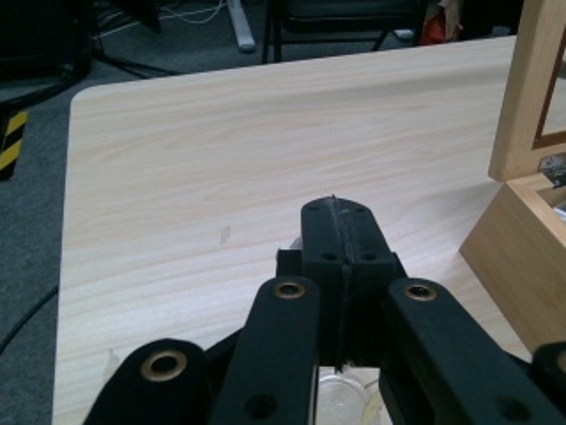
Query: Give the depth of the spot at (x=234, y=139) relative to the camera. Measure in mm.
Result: 356mm
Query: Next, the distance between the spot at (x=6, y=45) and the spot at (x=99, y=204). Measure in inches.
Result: 61.6in
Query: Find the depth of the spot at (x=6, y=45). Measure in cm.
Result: 145.0cm
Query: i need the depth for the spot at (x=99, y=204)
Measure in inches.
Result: 12.0in
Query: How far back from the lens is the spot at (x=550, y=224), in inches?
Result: 8.0in
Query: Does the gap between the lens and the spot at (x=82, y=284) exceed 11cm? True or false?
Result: true
